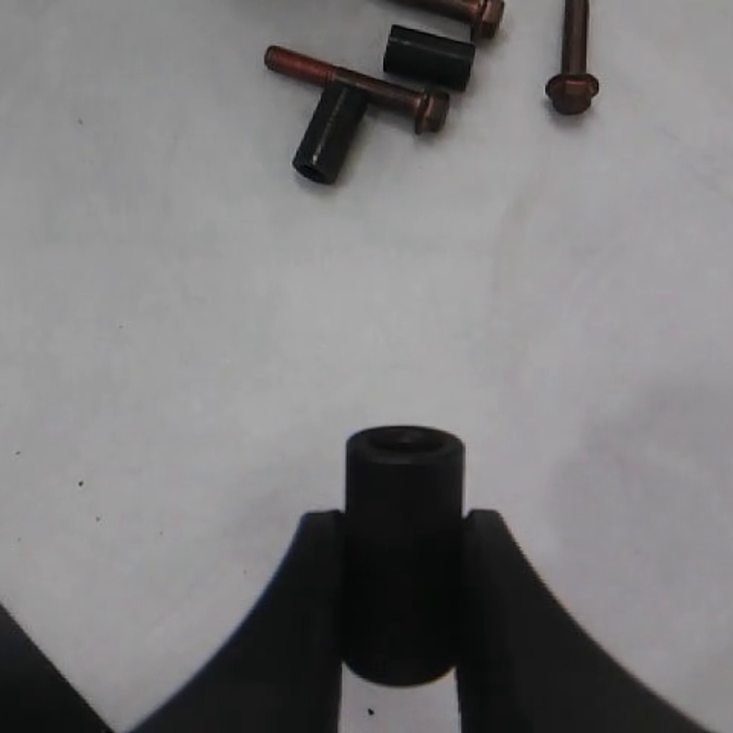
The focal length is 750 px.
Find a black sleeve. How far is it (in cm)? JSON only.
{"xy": [403, 489], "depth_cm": 10.4}
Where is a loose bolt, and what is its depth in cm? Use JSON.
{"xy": [356, 84], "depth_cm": 28.5}
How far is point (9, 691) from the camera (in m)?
0.259
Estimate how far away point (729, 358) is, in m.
0.290
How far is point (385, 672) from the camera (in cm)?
10.6
